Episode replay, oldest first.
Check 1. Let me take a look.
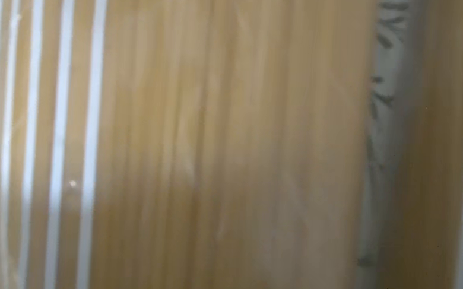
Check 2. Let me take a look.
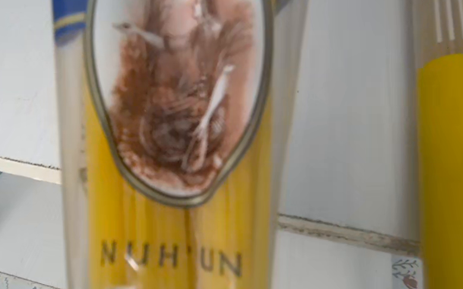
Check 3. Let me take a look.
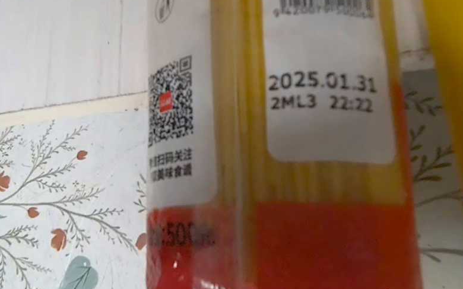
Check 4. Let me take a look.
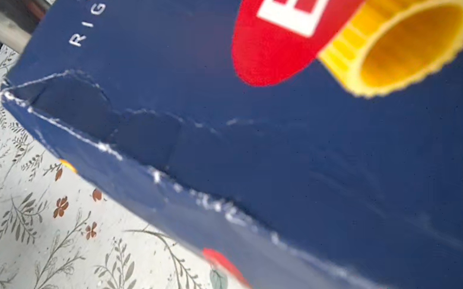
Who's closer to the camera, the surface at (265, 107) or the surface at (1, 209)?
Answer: the surface at (265, 107)
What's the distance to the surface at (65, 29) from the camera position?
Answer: approx. 0.122 m
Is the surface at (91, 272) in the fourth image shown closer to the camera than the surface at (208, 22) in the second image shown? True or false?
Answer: false
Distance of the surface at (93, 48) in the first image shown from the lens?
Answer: approx. 0.066 m
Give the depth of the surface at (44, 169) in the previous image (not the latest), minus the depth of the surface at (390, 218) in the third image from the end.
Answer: 0.036 m
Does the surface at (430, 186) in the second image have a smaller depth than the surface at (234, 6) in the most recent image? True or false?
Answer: false
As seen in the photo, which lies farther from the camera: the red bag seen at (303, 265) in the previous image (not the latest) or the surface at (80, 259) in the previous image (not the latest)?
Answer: the surface at (80, 259) in the previous image (not the latest)
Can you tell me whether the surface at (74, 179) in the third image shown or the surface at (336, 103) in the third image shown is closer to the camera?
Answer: the surface at (336, 103) in the third image shown
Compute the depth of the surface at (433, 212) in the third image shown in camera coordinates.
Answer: approx. 0.186 m
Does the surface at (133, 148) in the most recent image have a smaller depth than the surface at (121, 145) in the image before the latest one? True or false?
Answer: true
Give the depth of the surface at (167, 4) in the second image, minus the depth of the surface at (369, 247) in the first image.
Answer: -0.036 m
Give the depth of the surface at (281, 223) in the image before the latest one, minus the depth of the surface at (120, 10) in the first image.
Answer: 0.036 m
